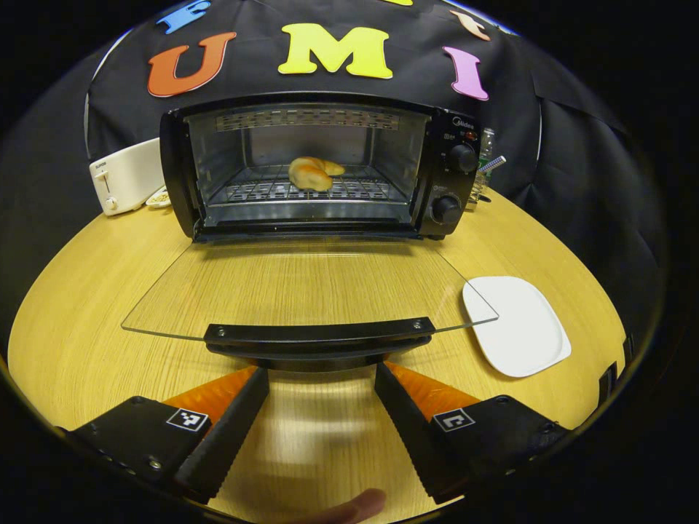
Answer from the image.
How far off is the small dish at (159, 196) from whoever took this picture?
33.0 cm
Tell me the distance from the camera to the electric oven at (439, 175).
21.4 cm
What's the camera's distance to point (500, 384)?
13.6 cm
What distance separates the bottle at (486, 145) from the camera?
43.7 cm
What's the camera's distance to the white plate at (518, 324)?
18.0 cm
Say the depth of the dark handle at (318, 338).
11.6 cm
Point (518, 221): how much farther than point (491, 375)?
25.4 cm
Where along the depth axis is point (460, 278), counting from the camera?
23.8 cm
